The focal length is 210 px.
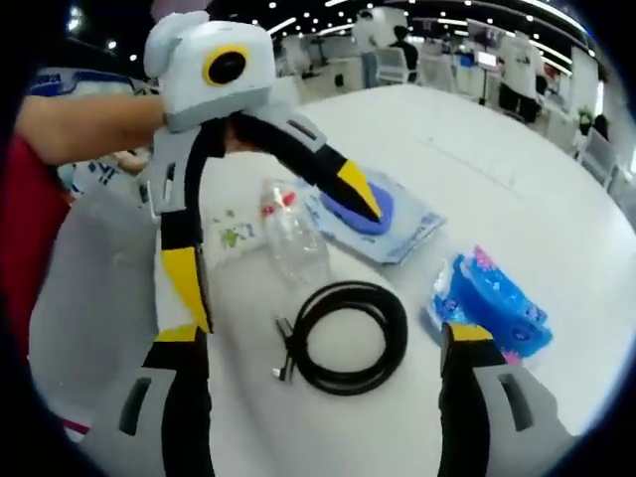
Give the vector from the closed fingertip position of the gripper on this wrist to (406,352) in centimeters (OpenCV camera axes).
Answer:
(6.3, 4.8, 2.6)

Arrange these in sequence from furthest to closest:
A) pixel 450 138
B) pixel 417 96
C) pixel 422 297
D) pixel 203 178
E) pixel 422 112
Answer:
pixel 417 96
pixel 422 112
pixel 203 178
pixel 450 138
pixel 422 297

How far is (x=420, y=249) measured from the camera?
0.721 ft

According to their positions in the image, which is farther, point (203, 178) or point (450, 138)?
point (203, 178)

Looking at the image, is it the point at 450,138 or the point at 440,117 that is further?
the point at 440,117

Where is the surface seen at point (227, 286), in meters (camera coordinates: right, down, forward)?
(-0.115, 0.063, 0.231)

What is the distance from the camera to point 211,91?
0.089m

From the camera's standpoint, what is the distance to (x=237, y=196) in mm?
354

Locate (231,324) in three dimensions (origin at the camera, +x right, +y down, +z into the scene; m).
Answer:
(-0.098, 0.097, 0.198)

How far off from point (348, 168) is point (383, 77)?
3.149 m

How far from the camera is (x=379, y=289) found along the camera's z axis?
194 millimetres

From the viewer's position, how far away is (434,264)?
0.670 feet

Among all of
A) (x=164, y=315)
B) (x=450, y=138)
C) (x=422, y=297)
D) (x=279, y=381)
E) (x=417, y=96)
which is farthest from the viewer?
(x=417, y=96)

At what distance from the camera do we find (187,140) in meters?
0.103

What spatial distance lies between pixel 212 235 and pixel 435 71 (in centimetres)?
261.5

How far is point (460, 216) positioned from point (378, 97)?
64.7cm

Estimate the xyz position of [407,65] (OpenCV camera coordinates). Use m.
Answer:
(1.101, -2.178, 1.882)

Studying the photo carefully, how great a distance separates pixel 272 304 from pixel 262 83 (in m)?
0.199

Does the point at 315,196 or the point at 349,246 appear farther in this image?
the point at 315,196

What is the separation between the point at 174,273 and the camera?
9.3cm

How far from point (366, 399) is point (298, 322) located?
0.096 meters

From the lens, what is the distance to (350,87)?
3769 mm

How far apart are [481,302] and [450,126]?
49.1 cm

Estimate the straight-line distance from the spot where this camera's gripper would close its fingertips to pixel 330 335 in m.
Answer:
0.063

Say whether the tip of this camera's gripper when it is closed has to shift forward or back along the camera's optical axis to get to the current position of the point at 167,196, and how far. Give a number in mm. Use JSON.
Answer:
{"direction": "back", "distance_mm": 31}

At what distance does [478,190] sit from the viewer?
0.264 meters

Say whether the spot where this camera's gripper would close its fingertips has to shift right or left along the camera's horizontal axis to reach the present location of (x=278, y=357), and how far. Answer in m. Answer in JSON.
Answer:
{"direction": "left", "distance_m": 0.052}
